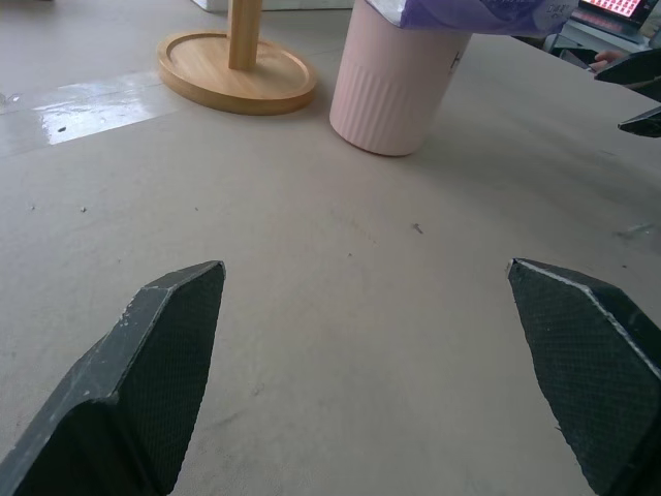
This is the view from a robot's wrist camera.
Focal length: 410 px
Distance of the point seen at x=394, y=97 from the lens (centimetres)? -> Somewhere near 25.7 cm.
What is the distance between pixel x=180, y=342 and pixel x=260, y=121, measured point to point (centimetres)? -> Roughly 24.6 cm.
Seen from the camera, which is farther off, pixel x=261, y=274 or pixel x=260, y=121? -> I'd go with pixel x=260, y=121.
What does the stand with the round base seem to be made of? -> Light-colored wood
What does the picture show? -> Two dark gripper fingers reach over a grayish tabletop with a round-based stand, a ribbed container with a purple bag or wrapper at its top, and part of a laptop in the background.
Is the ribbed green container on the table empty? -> The ribbed container is pink, not green, and a purple bag or wrapper is at its top.
